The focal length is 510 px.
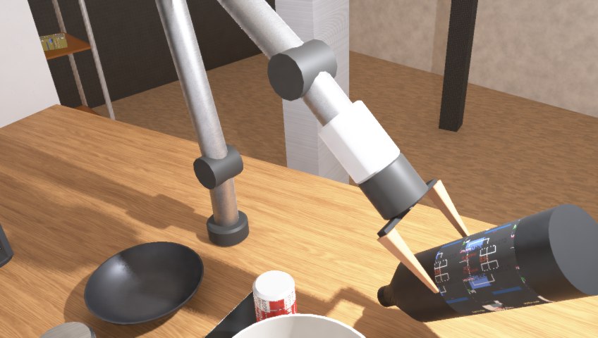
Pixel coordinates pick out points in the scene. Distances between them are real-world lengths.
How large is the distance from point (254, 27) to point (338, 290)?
427 mm

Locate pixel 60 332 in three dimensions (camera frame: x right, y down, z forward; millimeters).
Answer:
(-334, 229, 712)

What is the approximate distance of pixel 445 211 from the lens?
2.072ft

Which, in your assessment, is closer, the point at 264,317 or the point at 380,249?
the point at 264,317

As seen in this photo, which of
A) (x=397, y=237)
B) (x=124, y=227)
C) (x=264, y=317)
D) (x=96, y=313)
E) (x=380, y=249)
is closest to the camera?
(x=397, y=237)

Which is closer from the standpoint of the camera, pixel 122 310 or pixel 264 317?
pixel 264 317

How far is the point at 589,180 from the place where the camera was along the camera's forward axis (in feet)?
7.649

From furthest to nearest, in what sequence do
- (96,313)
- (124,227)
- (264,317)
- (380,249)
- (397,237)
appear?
(124,227), (380,249), (96,313), (264,317), (397,237)

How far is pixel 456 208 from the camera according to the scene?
7.215ft

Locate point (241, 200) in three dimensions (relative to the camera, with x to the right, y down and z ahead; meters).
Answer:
(-0.117, 0.064, 1.032)

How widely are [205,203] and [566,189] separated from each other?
1870 mm

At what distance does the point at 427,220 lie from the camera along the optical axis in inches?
37.13

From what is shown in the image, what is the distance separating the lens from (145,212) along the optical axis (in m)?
1.014

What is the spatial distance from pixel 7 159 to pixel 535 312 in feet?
3.902

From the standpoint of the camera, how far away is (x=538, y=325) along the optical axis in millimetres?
722

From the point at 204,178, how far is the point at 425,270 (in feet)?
1.333

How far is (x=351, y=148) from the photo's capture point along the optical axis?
1.893 ft

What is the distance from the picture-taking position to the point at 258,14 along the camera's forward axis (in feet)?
1.984

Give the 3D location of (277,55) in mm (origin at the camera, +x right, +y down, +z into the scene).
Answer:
(-25, -129, 580)

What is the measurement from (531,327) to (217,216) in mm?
523

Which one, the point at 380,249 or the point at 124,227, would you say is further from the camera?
the point at 124,227

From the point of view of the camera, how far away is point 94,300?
0.773 metres

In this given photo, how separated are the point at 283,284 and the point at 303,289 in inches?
7.27
